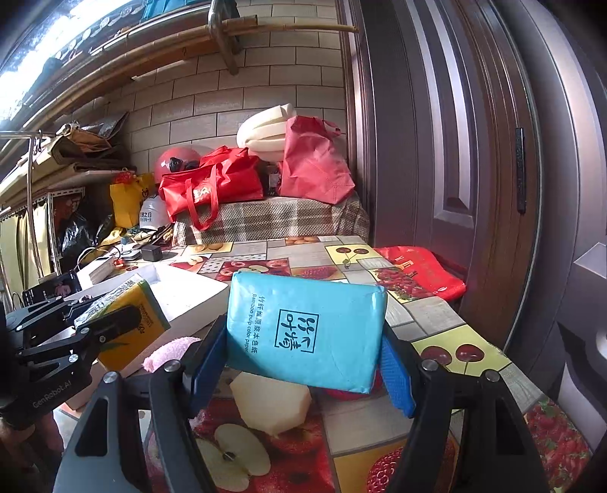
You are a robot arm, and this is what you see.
What distance is there between the blue tissue pack @ [307, 334] and the spot at [143, 407]?
[A] 7.5 cm [B] 5.1 cm
-> [A] 7.5 cm
what is distance of the blue tissue pack @ [307, 334] to the camera
[A] 6.0 cm [B] 9.7 cm
-> [B] 9.7 cm
Can you tell how far the pale foam block @ [271, 402] is from the camera?
[A] 16.0 cm [B] 33.6 cm [C] 11.1 cm [D] 23.2 cm
-> [A] 16.0 cm
Checking: how far is the spot at [378, 87] from my camera right now?
[A] 34.8 cm [B] 67.6 cm
-> [B] 67.6 cm
Which is closer: the spot at [200, 75], the spot at [470, 193]?
[A] the spot at [470, 193] [B] the spot at [200, 75]
-> [A] the spot at [470, 193]
Which is the more distant of the spot at [143, 407] and the spot at [224, 167]?
[A] the spot at [143, 407] [B] the spot at [224, 167]
-> [B] the spot at [224, 167]
At what distance from the camera does the spot at [113, 354] appear?
[A] 8.1 cm [B] 12.2 cm [C] 18.2 cm [D] 5.4 cm
-> [B] 12.2 cm
depth from camera for the spot at [129, 322]
[A] 7.8 cm [B] 13.1 cm [C] 21.9 cm [D] 4.7 cm
-> [B] 13.1 cm
